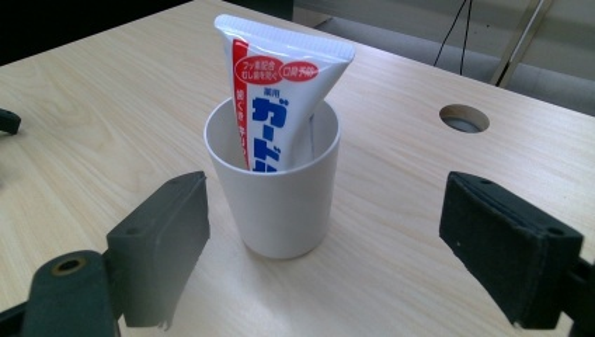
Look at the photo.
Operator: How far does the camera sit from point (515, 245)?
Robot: About 6.9 cm.
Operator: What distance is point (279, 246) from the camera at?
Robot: Estimated at 20.0 cm.
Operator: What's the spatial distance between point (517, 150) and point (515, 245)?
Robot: Looks like 27.2 cm.
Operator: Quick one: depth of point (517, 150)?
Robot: About 28.7 cm from the camera.
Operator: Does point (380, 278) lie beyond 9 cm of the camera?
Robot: yes
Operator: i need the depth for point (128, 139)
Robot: It's about 31.5 cm away.
